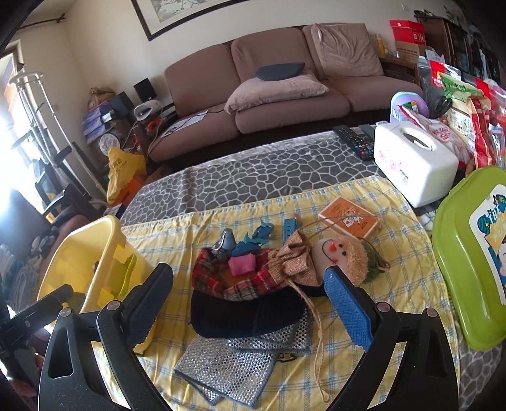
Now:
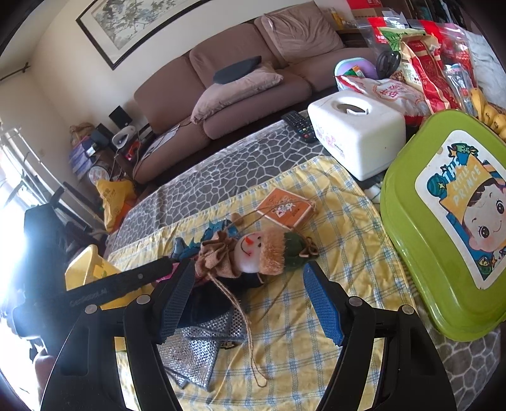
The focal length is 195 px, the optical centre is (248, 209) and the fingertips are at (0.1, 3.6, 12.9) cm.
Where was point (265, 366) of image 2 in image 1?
[327, 379]
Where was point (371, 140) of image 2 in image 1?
[436, 175]
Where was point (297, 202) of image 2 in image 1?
[364, 215]
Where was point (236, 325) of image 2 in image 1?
[300, 336]
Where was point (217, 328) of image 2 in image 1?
[280, 340]
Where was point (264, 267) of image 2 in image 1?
[352, 277]
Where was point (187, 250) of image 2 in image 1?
[242, 245]
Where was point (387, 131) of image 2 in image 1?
[448, 170]
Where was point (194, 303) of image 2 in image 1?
[258, 312]
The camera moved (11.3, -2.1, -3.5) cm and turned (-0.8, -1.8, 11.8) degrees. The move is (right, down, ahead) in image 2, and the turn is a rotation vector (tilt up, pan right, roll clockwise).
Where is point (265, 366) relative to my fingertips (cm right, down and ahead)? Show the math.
Same point in image 1: (327, 379)
Lens distortion: too large to triangulate
Depth ≈ 17.9 cm
Right of the camera ≈ 2.1 cm
Down from the camera ≈ 19.0 cm
From the fingertips = (right, down, depth) − fingertips = (2.1, 19.0, 17.9) − (0.1, 3.6, 12.9) = (2.0, 15.4, 5.0) cm
If I closed now, would that point be between the fingertips? no
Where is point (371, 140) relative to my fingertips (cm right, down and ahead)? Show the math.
Same point in image 1: (436, 175)
Lens distortion: too large to triangulate
Depth ≈ 21.8 cm
Right of the camera ≈ 17.0 cm
Down from the camera ≈ -9.6 cm
From the fingertips = (right, down, depth) − fingertips = (17.0, -9.6, 21.8) − (0.1, 3.6, 12.9) = (16.9, -13.2, 8.9) cm
If I closed now, would that point be between the fingertips? no
